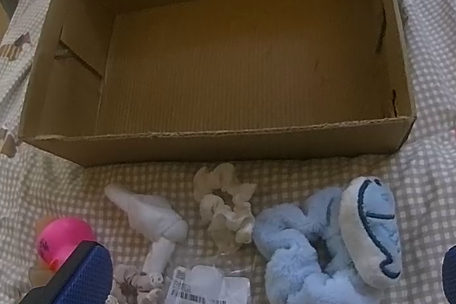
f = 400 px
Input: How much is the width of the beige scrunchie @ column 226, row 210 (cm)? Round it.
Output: Approximately 4 centimetres.
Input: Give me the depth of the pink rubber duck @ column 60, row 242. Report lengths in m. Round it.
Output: Approximately 0.25 metres.
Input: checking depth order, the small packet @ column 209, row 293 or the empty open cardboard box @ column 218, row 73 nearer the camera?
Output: The small packet.
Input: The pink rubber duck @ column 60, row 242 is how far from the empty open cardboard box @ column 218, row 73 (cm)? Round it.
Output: Approximately 20 centimetres.
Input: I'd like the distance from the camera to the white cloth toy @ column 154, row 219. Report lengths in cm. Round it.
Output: Approximately 26 centimetres.
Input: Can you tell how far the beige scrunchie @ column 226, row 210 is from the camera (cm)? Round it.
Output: Approximately 26 centimetres.
